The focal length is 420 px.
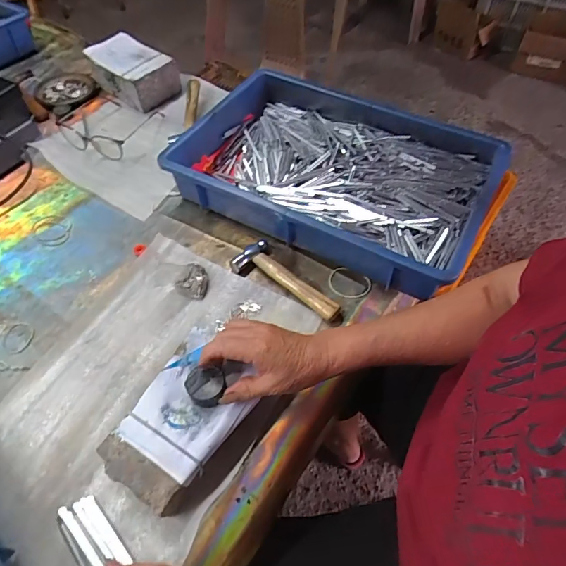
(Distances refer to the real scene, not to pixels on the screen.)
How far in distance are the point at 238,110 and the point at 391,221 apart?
0.326 m

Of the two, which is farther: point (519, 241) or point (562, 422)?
point (519, 241)

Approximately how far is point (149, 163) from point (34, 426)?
425mm

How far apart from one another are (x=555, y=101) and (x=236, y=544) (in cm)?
166.5

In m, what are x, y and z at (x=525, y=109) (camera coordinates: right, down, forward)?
(0.823, -0.589, 1.428)

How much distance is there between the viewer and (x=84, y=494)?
1.340 feet

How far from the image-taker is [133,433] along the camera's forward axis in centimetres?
40.3

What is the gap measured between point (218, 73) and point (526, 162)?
98.4 cm

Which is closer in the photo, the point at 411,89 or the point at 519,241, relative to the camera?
the point at 519,241

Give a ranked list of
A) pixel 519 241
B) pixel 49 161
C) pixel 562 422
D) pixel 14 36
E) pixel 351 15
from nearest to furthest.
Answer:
pixel 562 422 → pixel 49 161 → pixel 14 36 → pixel 519 241 → pixel 351 15

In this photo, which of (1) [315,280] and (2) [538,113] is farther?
(2) [538,113]

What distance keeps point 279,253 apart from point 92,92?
0.499 metres

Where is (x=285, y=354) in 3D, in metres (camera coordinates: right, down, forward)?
(0.002, 0.066, 0.390)

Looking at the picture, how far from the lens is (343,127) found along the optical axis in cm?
66.8

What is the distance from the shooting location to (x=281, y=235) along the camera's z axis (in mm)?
583

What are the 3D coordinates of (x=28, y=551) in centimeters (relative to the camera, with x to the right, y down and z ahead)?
(-22.7, 23.9, 37.5)

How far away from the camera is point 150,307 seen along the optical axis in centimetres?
53.2

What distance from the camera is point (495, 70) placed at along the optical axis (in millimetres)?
1524

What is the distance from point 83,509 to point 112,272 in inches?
11.41

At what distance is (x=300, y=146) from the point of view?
0.662 m

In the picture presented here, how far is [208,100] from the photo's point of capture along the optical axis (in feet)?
2.561

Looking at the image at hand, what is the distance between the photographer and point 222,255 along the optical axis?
585 mm

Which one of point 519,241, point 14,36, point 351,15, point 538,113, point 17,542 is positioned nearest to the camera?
point 17,542
